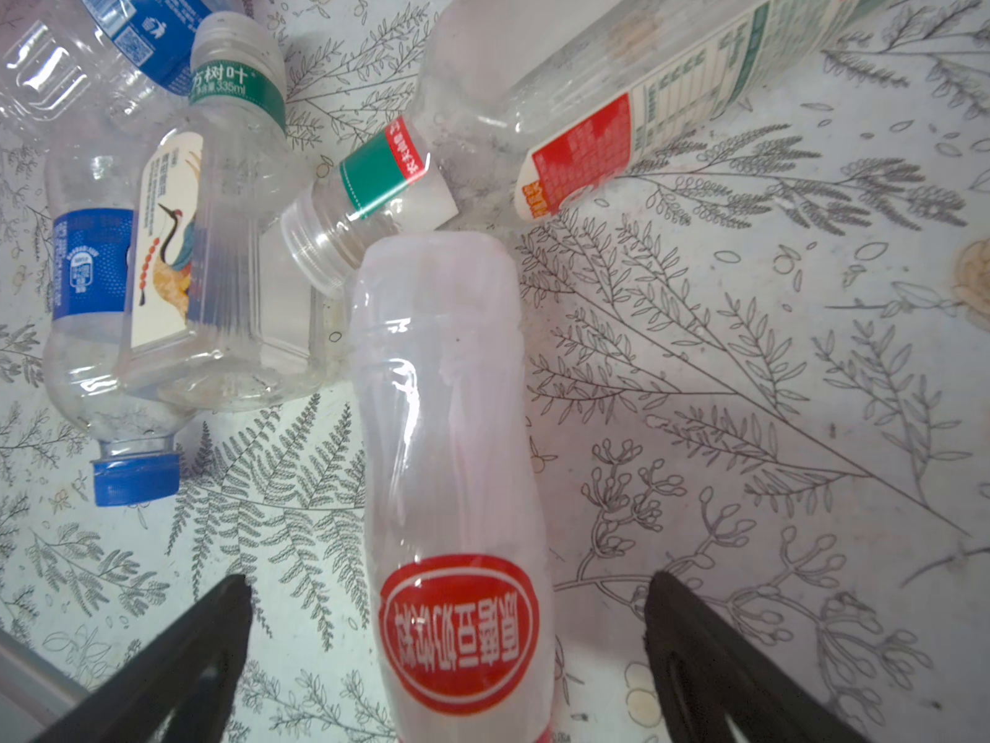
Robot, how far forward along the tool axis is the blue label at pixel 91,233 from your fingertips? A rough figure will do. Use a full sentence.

The remaining forward travel before the fingers are even with the blue label at pixel 91,233 is 11 cm.

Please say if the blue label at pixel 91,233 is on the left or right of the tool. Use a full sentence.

The blue label at pixel 91,233 lies to the gripper's left.

